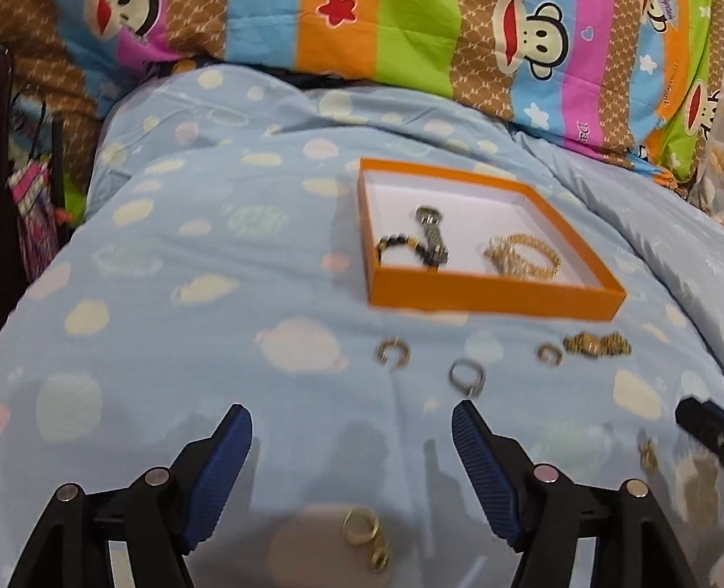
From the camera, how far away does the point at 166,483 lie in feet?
0.208

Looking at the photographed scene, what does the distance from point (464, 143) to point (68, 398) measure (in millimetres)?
535

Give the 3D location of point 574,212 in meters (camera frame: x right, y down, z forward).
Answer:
(0.288, -0.114, 0.393)

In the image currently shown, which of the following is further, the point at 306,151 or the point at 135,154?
the point at 135,154

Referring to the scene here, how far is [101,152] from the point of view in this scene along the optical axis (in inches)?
17.03

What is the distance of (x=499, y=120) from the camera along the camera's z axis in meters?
0.597

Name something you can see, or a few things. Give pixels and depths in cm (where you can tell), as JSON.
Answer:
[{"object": "bed", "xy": [138, 343], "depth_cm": 16.6}, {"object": "gold ring", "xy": [361, 527]}]

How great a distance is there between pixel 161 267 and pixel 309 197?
0.505 feet

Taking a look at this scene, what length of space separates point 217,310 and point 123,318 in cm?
6.5

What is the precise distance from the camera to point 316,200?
0.316 metres

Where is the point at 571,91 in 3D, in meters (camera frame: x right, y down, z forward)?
(0.471, -0.461, 0.565)

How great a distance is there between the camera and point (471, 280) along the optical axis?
0.199m

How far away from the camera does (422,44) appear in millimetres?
493

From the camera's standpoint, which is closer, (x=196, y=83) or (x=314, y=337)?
(x=314, y=337)

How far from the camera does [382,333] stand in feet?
0.640

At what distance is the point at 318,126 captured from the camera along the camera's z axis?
0.476 m

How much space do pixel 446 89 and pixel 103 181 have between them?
0.619 m

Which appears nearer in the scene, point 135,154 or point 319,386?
point 319,386
